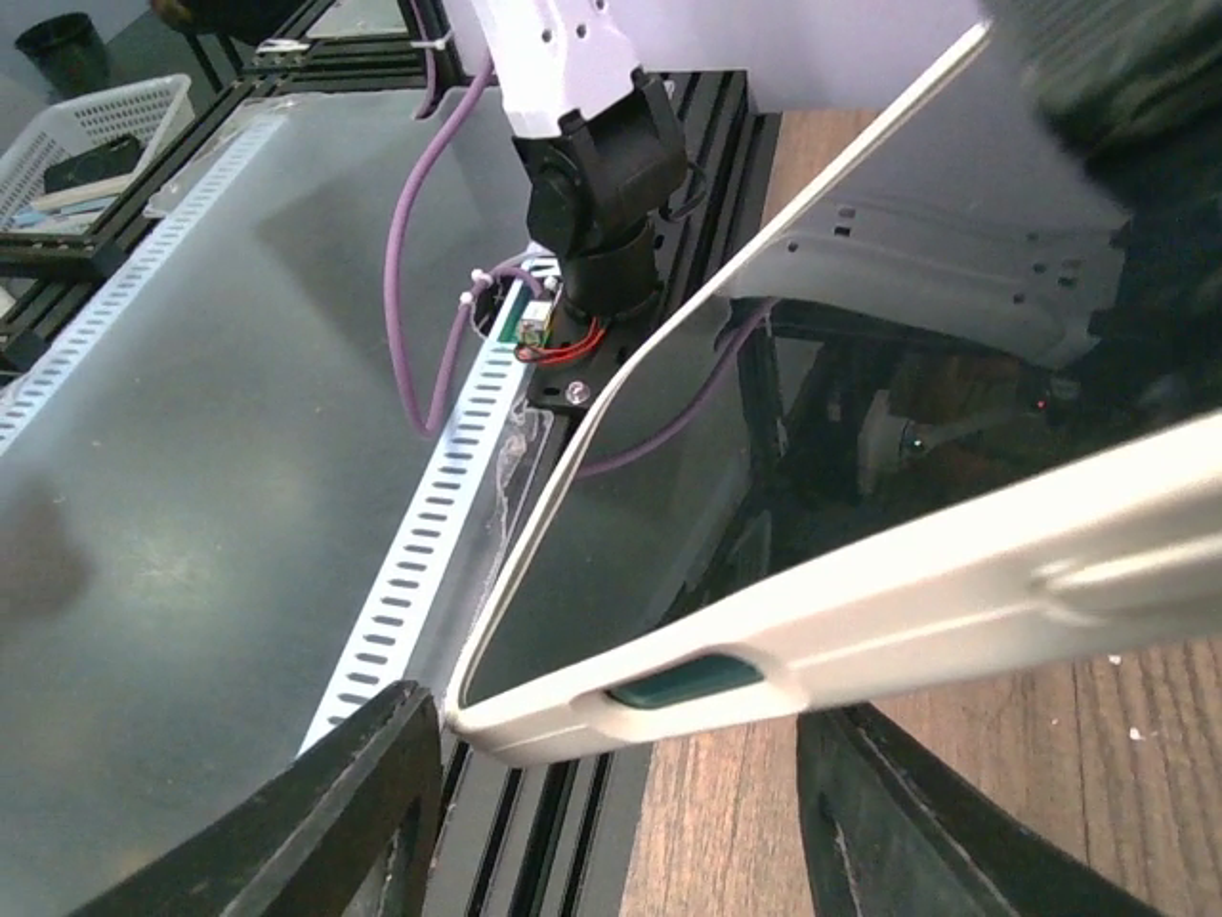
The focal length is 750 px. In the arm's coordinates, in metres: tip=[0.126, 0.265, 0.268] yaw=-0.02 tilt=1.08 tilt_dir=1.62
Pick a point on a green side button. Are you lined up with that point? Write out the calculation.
Green side button: pixel (701, 677)
Where the gripper would land if it went straight down: (619, 727)
Gap right in the picture ≈ 0.011 m
Gap up in the picture ≈ -0.008 m (measured in the arm's xy plane; from this camera angle, the point appears above the landing spot)
Picture right, in the arm's axes = (cos(yaw), sin(yaw)) = (cos(-0.02), sin(-0.02)) = (1.000, -0.020)
Picture up, in the arm's axes = (-sin(yaw), cos(yaw)) = (0.020, 1.000)
Move = gap right × picture right + gap up × picture up = 0.011 × (1.000, -0.020) + (-0.008) × (0.020, 1.000) = (0.011, -0.008) m
Target = tip + move = (0.126, 0.265) + (0.011, -0.008) = (0.137, 0.257) m
Length of the move = √(0.011² + (-0.008)²) = 0.014 m
Lined up (within 0.02 m)? 0.014 < 0.02, so yes
